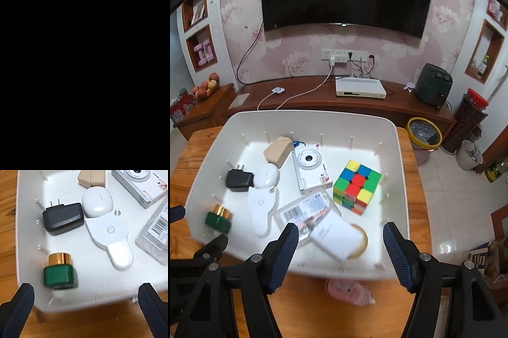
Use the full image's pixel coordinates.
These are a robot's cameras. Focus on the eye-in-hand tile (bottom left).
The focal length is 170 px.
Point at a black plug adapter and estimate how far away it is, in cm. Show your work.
Pixel: (62, 219)
Edges: (43, 224), (83, 211)
Size in the image = sqrt((83 - 43)^2 + (224 - 211)^2) = 42 px
Real size: about 5.8 cm
Depth = focal length * real size / size in the image = 170 * 5.8 / 42 = 23.5 cm
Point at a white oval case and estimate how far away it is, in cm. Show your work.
Pixel: (97, 201)
Edges: (82, 205), (112, 197)
Size in the image = sqrt((112 - 82)^2 + (205 - 197)^2) = 31 px
Real size: about 4.5 cm
Depth = focal length * real size / size in the image = 170 * 4.5 / 31 = 24.7 cm
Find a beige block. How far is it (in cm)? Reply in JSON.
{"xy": [93, 175], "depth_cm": 25.1}
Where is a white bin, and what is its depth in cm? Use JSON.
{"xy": [29, 172], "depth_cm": 22.6}
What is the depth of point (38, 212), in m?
0.239
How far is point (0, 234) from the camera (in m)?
0.270
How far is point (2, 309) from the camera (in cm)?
8.2
